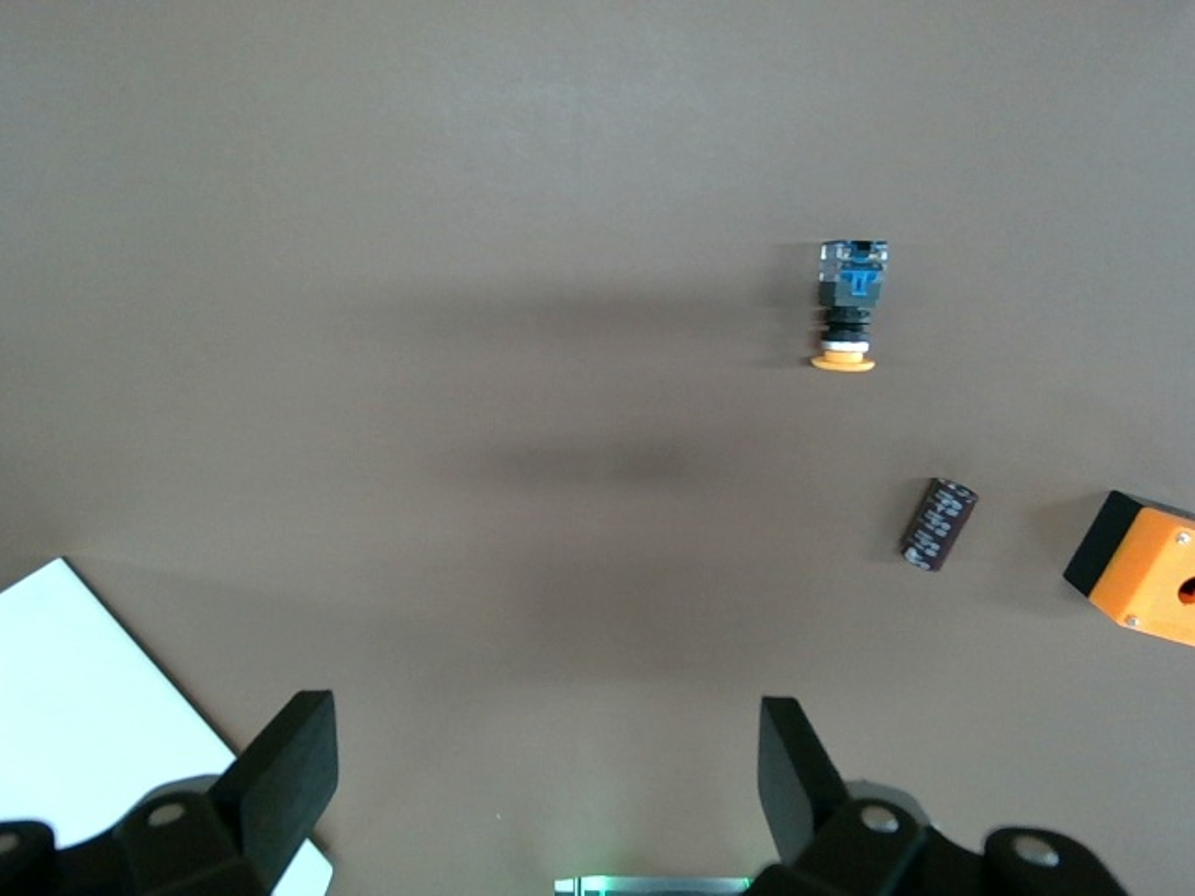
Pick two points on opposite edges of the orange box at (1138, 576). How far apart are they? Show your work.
Physical span ~ 8.4 cm
Edge pixels: (1123, 627), (1160, 507)
Span in pixels = sqrt((1160 - 1123)**2 + (627 - 507)**2) = 126 px
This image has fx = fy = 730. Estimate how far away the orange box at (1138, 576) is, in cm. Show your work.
Distance from the camera = focal length * physical span / span in pixels = 730 * 8.4 / 126 = 48.7 cm
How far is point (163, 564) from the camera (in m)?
0.537
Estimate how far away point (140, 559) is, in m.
0.536
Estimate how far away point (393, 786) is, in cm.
61.1
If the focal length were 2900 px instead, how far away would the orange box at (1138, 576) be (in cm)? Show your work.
Distance from the camera = focal length * physical span / span in pixels = 2900 * 8.4 / 126 = 193.3 cm
